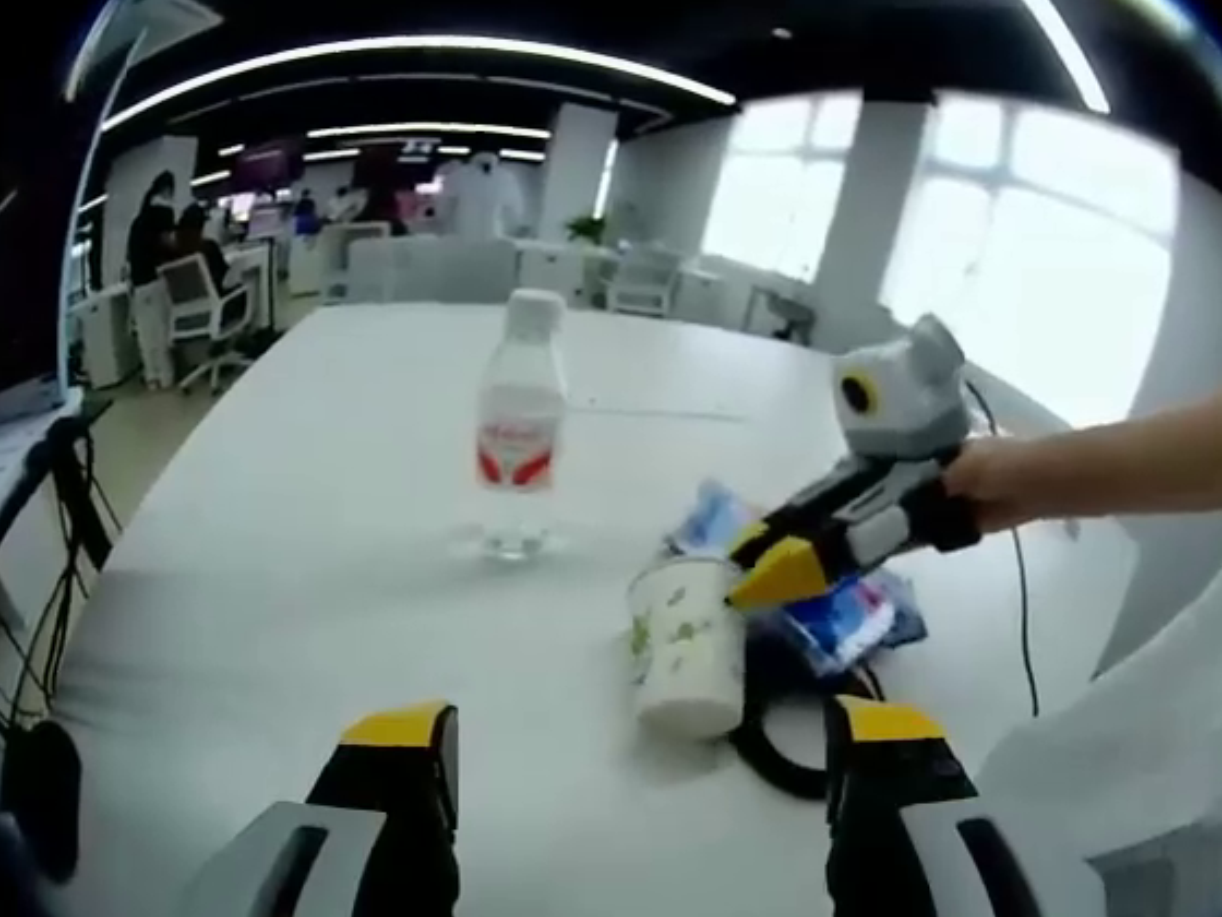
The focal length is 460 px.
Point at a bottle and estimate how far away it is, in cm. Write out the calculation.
Location: (524, 387)
Edges: (479, 421), (560, 427)
Size in the image = √((560 − 479)² + (427 − 421)²) = 81 px
Physical size ≈ 4.8 cm
Distance from the camera = focal length × physical size / size in the image = 460 × 4.8 / 81 = 27.3 cm
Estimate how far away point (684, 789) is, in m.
0.204
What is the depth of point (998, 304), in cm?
171.0
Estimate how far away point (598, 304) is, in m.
3.087
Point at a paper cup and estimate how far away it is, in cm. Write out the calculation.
Location: (690, 638)
Edges: (631, 651), (742, 646)
Size in the image = √((742 − 631)² + (651 − 646)²) = 111 px
Physical size ≈ 5.6 cm
Distance from the camera = focal length × physical size / size in the image = 460 × 5.6 / 111 = 23.2 cm
